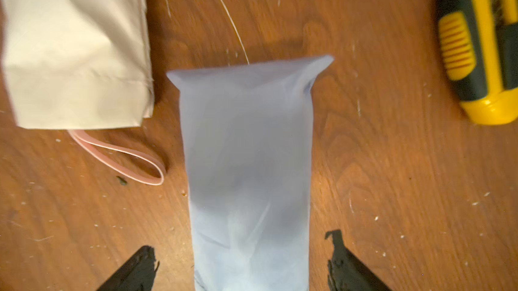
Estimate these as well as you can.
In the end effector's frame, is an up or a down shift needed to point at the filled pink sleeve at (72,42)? Up.
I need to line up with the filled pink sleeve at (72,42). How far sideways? Left 0.086 m.
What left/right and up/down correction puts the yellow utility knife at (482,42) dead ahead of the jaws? Right 0.126 m and up 0.084 m.
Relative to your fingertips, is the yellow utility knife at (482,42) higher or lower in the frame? Higher.
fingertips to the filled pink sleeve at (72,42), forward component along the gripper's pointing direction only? 0.047 m.
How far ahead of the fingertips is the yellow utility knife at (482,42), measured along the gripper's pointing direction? 0.059 m.
